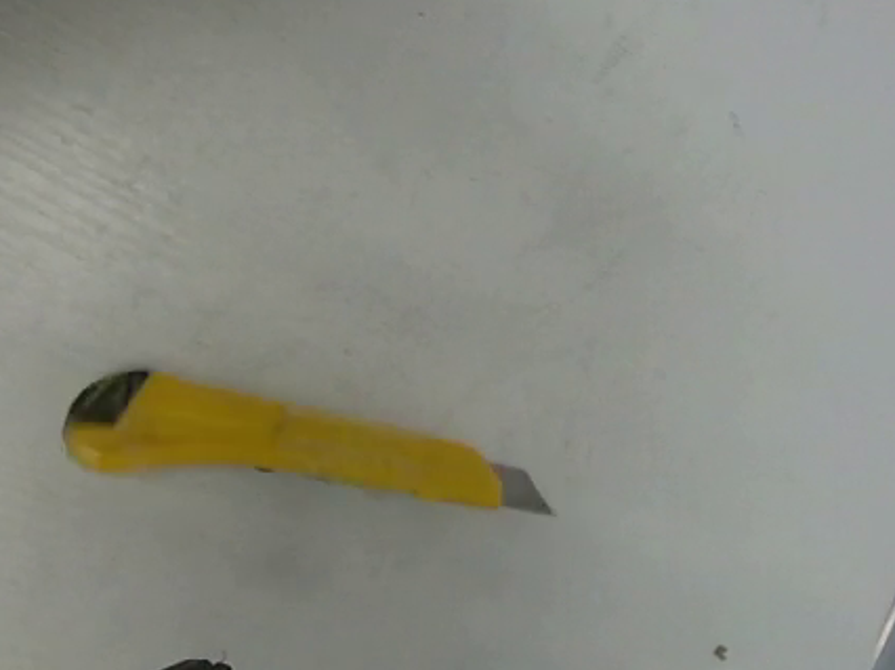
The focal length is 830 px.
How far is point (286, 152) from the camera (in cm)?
23.1
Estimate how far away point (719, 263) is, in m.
0.299
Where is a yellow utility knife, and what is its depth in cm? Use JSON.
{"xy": [131, 423], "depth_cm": 21.1}
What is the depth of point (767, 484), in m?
0.330
